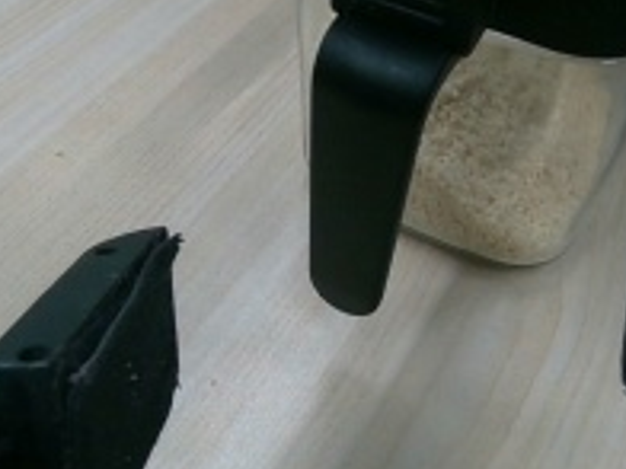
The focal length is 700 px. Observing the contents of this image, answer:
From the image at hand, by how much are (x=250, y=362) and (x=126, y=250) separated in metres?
0.07

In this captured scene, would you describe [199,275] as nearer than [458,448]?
No

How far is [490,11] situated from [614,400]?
0.300 feet

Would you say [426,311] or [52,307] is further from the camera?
[426,311]

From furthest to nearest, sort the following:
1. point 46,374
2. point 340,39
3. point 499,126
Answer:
point 499,126, point 340,39, point 46,374

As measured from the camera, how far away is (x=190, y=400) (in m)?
0.15

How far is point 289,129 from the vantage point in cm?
19.5

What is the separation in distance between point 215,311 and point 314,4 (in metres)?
0.07

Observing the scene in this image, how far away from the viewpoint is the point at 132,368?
8.3cm

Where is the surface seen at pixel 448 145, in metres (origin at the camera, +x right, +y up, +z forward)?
(0.028, 0.018, 0.140)

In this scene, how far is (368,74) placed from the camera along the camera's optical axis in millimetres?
102

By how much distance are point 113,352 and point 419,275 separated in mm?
101

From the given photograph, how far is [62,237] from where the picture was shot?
6.85 inches

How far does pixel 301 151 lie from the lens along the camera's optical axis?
0.19 meters

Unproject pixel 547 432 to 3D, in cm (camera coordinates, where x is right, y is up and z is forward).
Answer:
(4.9, -4.1, 14.3)

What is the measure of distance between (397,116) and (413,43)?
1.1 centimetres

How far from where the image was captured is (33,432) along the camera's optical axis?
68 mm

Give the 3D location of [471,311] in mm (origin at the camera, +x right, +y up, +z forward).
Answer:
(37, -18, 160)

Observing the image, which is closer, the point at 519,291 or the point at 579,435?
the point at 579,435

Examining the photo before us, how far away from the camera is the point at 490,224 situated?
152 millimetres

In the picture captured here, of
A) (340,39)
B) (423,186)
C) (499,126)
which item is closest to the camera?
(340,39)

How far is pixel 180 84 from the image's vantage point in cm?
20.6

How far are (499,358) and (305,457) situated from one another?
0.05m
